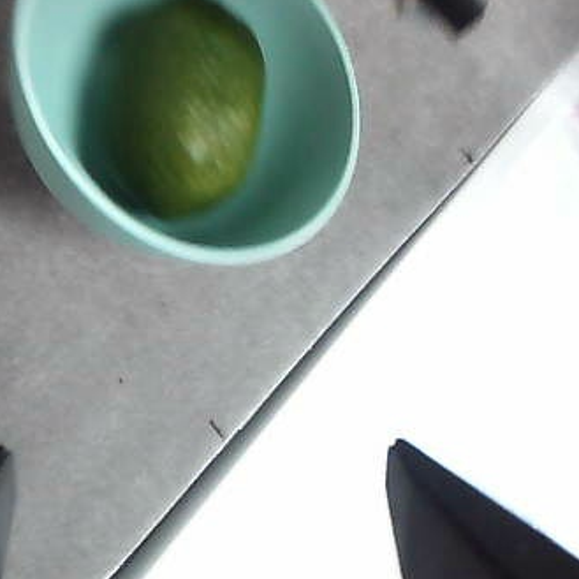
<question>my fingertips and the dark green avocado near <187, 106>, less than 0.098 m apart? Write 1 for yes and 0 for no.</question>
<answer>0</answer>
